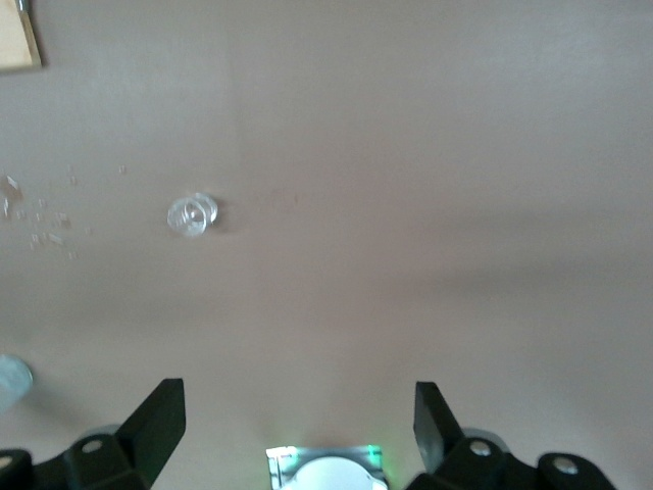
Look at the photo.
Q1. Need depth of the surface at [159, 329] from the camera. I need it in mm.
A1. 614

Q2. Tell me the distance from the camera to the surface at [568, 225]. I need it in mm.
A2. 555

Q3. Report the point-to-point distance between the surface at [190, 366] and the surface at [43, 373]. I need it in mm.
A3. 245

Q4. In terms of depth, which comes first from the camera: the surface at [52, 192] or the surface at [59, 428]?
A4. surface at [52, 192]

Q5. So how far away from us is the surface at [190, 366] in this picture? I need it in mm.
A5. 633

